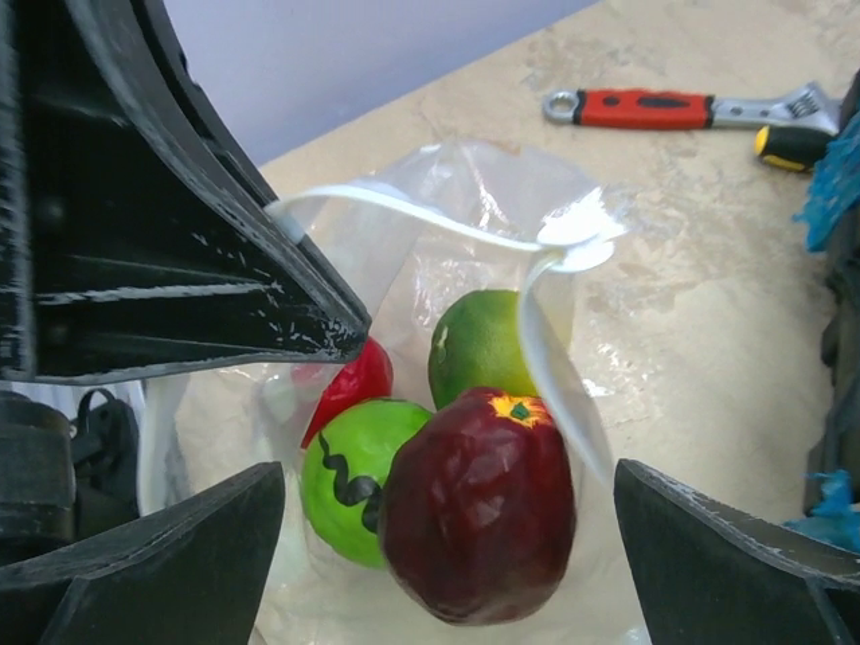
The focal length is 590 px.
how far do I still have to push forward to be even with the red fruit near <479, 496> 1.9 centimeters or so.
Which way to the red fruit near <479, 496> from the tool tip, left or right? Right, judging by the image.
